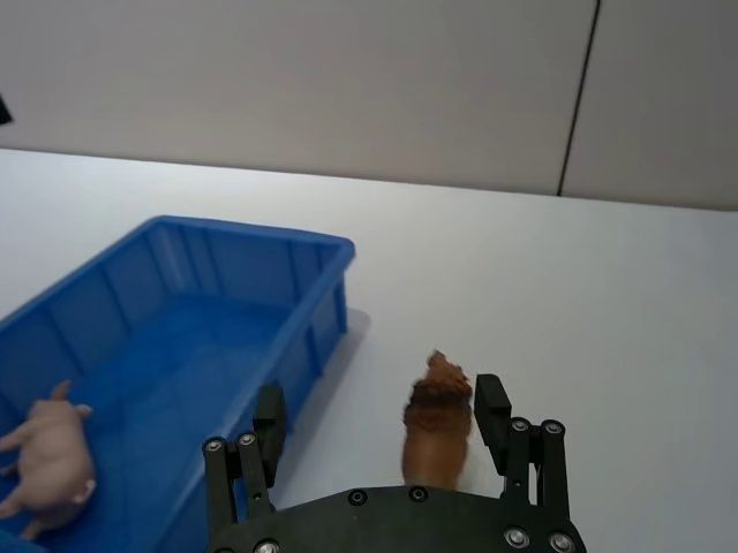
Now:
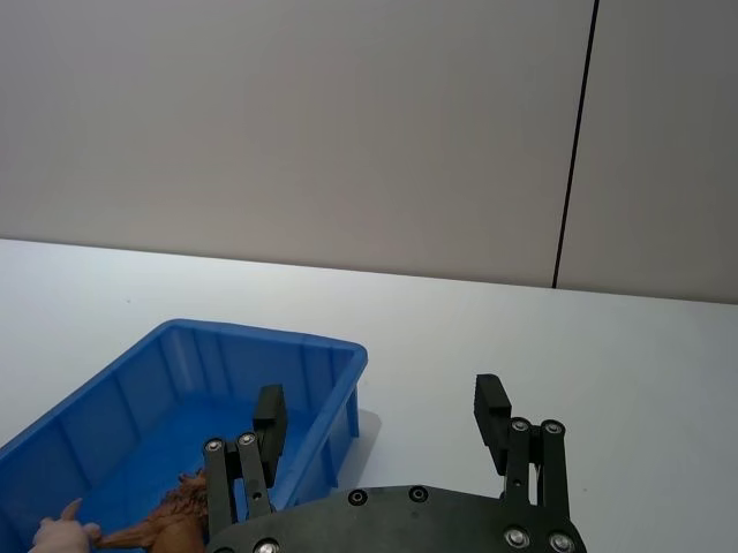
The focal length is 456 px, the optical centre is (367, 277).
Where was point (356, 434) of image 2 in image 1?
[344, 330]
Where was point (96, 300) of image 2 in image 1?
[87, 204]
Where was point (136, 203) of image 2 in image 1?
[123, 105]
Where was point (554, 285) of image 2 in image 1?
[558, 191]
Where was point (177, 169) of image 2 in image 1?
[162, 66]
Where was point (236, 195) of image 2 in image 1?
[227, 95]
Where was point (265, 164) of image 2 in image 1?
[256, 59]
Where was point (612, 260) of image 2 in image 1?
[620, 167]
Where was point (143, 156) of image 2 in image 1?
[126, 50]
